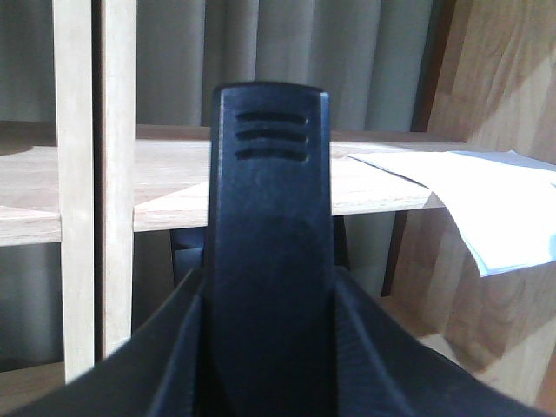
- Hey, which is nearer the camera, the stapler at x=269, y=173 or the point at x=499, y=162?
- the stapler at x=269, y=173
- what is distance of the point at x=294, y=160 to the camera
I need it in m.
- 0.103 m
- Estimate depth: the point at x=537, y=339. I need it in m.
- 0.622 m
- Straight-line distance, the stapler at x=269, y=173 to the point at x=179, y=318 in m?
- 0.038 m
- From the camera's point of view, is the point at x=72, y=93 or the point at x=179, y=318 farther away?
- the point at x=72, y=93
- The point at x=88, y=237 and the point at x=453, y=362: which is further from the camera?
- the point at x=453, y=362
